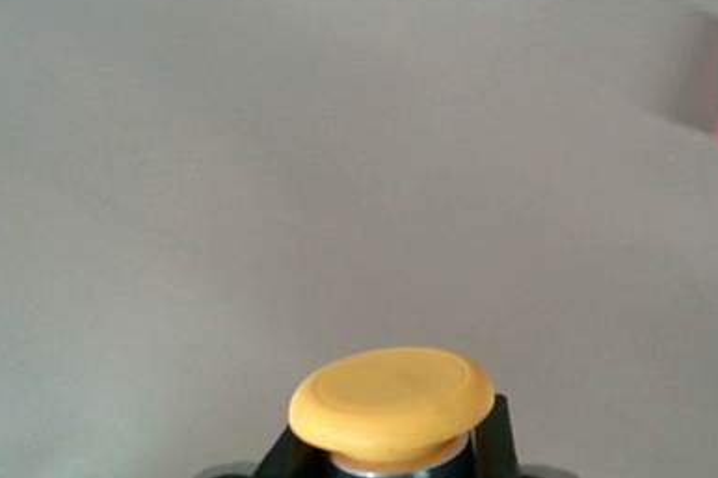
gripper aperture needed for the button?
3.8 cm.
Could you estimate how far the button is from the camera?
12.4 cm.
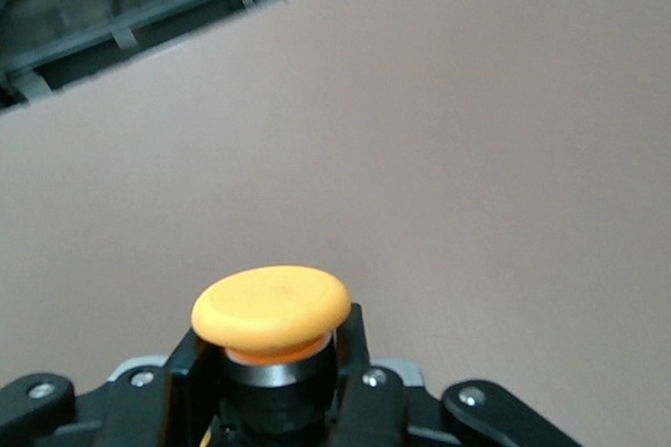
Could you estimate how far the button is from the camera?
11.7 cm.
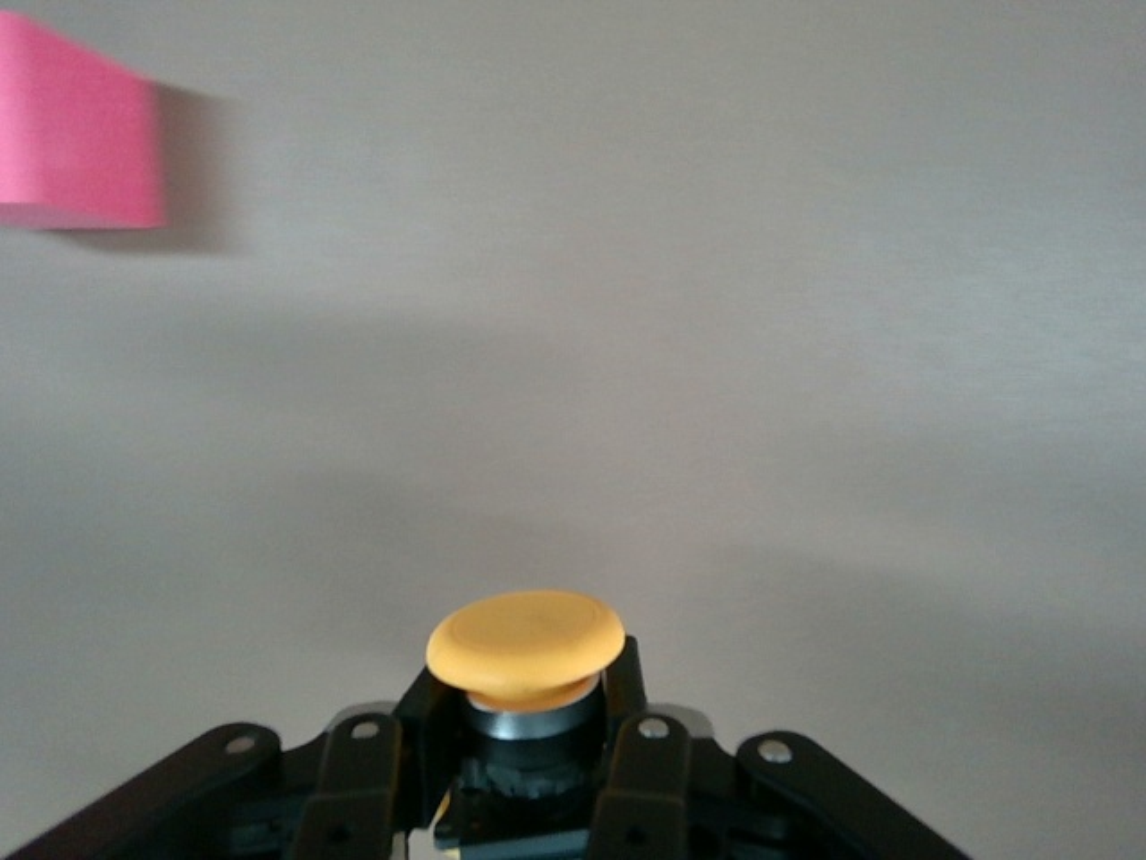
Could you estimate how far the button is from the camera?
12.1 cm.
